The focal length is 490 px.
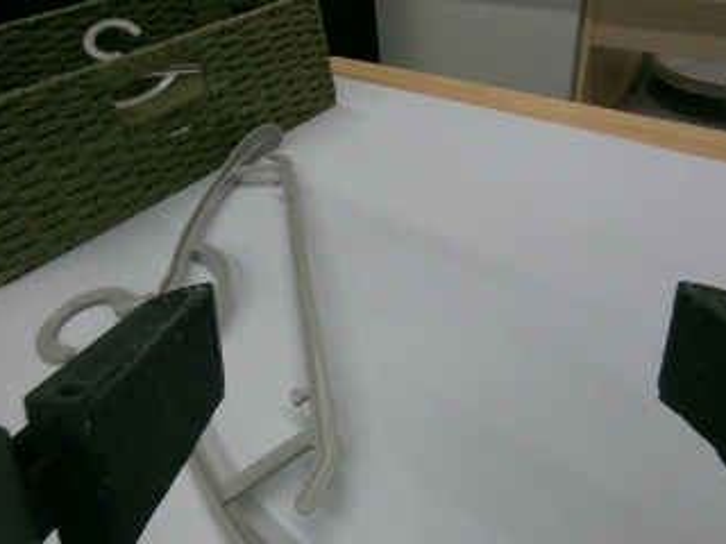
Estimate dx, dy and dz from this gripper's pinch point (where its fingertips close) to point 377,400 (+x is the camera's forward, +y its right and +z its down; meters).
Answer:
(0.156, -0.008, 0.063)

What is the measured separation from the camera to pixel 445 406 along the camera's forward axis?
258mm

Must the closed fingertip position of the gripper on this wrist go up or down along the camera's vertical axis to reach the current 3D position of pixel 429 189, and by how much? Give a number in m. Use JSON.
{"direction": "up", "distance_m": 0.076}

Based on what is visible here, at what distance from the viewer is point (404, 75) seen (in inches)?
24.96

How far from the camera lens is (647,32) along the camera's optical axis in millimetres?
1261

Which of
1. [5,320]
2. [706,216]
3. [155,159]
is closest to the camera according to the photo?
[706,216]

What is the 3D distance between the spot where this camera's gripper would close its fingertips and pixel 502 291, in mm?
215

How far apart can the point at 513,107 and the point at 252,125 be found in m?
0.282

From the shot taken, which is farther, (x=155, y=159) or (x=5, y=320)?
(x=155, y=159)

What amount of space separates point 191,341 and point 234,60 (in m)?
0.441

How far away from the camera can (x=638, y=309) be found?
0.931ft

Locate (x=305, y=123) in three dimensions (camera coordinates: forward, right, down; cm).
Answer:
(54.0, -6.2, -16.1)

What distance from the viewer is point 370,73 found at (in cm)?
65.3

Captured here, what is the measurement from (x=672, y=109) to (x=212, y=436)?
1.908m

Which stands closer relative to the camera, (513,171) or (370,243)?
(370,243)

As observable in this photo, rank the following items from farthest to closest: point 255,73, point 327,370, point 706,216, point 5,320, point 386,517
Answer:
point 255,73, point 5,320, point 706,216, point 327,370, point 386,517

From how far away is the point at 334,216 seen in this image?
40.2 cm

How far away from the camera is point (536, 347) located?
27.6 cm

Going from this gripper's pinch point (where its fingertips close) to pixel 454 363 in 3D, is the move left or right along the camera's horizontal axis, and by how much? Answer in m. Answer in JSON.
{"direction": "right", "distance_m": 0.036}

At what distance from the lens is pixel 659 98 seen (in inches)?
67.37

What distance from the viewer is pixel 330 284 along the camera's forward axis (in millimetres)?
343

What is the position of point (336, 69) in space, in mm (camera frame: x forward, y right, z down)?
(677, -34, -278)

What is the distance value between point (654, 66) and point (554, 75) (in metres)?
0.533

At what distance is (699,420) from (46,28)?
69.2 cm

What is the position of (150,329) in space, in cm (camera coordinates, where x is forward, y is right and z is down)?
(7.6, -3.1, 0.9)

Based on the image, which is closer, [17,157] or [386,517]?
[386,517]

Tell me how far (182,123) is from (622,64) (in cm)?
168.7
